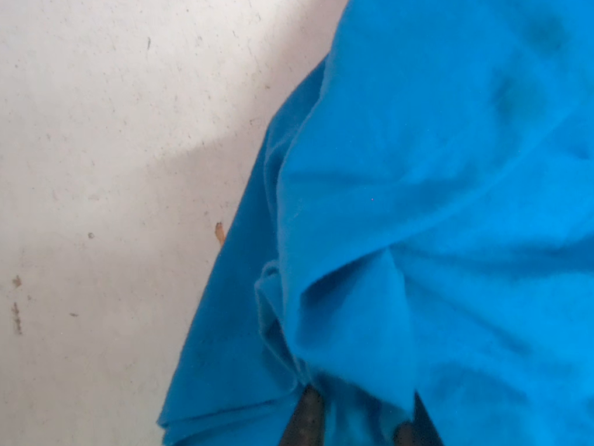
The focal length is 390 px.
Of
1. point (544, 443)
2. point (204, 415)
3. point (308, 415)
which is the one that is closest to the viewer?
point (308, 415)

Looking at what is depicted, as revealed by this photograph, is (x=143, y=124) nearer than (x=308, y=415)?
No

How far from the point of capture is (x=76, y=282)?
0.491ft

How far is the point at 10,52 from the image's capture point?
0.491 feet

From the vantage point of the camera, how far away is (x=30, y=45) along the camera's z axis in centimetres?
15.0

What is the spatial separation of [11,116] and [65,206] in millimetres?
34

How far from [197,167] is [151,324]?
54mm

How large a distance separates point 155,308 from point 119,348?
0.016 m

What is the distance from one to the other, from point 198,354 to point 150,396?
2.4cm

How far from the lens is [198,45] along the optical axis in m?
0.150

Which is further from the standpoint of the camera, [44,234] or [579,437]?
[44,234]

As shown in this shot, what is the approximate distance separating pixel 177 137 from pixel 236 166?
0.024 metres

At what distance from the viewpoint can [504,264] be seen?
11.9 centimetres

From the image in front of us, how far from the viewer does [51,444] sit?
0.490 ft

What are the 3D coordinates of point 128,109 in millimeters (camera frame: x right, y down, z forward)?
(-60, -39, 150)

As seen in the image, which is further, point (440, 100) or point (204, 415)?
point (204, 415)

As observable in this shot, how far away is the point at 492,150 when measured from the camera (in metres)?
0.101

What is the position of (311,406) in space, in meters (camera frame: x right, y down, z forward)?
(0.004, 0.036, 0.087)

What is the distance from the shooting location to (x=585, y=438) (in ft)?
0.358

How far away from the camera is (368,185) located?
4.16 inches

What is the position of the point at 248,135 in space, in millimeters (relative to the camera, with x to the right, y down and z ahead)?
(-17, -31, 151)

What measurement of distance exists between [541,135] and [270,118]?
94 mm

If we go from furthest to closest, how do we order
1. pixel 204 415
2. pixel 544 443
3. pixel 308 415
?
pixel 204 415 > pixel 544 443 > pixel 308 415
